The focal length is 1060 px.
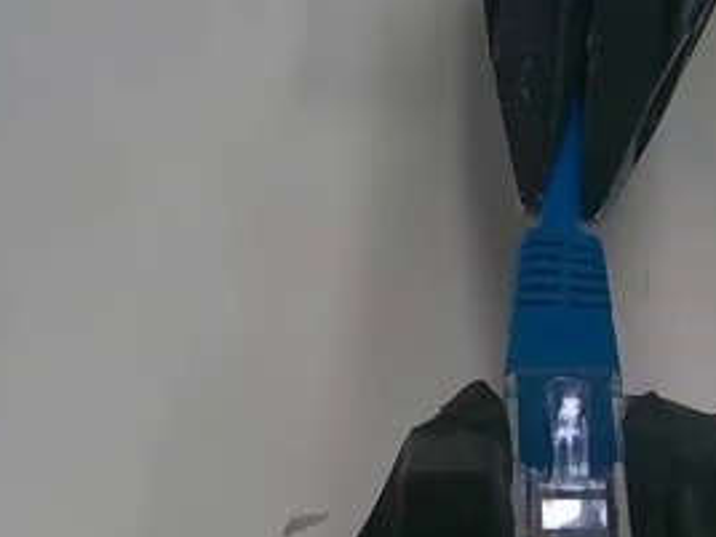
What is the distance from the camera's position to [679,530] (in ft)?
0.240

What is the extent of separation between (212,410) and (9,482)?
0.033 metres

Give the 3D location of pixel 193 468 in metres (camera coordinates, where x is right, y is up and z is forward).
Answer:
(-0.025, -0.031, 0.164)

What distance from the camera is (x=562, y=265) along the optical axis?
0.362 feet

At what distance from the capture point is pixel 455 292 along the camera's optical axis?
174mm

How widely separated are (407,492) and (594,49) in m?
0.057

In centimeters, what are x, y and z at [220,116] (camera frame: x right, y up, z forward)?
(-2.6, 2.9, 21.3)

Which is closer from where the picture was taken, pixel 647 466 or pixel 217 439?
pixel 647 466

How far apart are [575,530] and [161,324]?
0.355 feet

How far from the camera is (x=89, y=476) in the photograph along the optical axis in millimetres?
167

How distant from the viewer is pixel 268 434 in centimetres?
16.5

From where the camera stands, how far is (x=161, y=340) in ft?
0.594

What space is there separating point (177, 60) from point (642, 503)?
0.550ft

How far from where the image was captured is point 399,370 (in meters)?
0.167

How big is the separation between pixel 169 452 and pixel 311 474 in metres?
0.024

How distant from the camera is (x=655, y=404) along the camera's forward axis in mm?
95

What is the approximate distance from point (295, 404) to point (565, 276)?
70 mm

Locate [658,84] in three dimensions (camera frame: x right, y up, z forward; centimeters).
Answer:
(3.2, 2.0, 11.1)

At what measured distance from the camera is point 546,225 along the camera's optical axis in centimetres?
11.8
